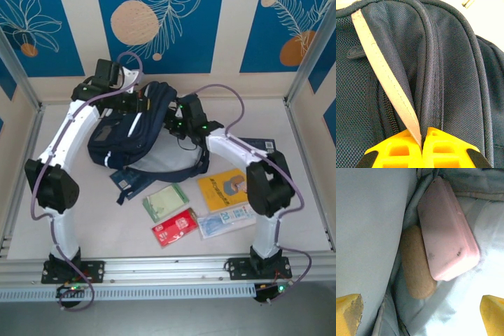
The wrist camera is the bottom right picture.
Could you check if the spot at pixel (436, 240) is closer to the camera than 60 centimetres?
yep
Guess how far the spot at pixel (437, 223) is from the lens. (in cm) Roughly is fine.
approx. 23 centimetres
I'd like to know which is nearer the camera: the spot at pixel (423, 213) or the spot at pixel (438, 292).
the spot at pixel (438, 292)
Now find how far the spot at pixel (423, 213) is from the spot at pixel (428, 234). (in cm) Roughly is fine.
approx. 5 centimetres
